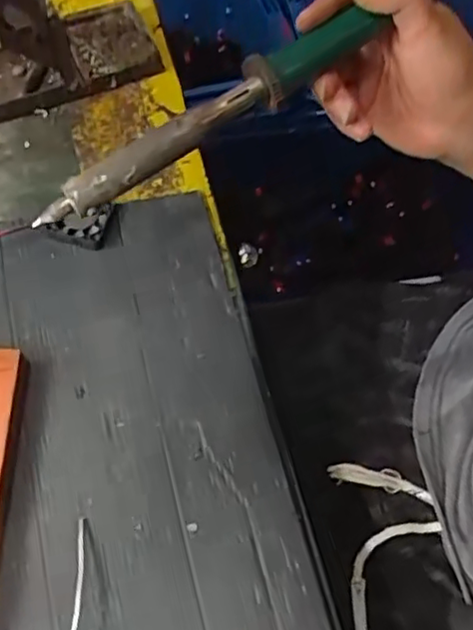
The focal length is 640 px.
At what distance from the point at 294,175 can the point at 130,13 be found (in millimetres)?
751

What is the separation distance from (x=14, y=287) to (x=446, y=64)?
30.1cm

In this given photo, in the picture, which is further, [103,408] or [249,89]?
[103,408]

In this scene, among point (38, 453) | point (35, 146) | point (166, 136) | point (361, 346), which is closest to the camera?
point (166, 136)

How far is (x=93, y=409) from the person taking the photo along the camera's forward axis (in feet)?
1.321

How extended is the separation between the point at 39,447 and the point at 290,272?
88.5 cm

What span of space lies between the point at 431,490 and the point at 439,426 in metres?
0.047

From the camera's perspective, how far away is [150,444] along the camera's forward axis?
0.395 meters

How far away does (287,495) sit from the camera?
38.9cm

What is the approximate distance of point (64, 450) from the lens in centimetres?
39.0

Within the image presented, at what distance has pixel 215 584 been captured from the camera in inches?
14.33

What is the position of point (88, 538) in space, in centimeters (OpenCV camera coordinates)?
(-8.5, 12.7, 36.4)

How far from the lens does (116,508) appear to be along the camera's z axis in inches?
14.75

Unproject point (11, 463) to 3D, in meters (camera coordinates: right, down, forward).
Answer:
(-0.136, 0.090, 0.384)

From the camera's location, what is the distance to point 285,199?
125.6 cm

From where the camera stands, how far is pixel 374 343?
1.841 ft

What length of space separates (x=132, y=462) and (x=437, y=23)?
12.02 inches

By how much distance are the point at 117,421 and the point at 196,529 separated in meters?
0.081

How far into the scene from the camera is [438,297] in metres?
0.554

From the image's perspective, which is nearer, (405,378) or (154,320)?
(154,320)

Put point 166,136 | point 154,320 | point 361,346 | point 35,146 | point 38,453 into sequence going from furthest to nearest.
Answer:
point 361,346
point 35,146
point 154,320
point 38,453
point 166,136

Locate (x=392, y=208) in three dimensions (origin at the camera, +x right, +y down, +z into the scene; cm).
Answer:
(30.8, -21.1, 127.7)

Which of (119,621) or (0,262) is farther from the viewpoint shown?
(0,262)
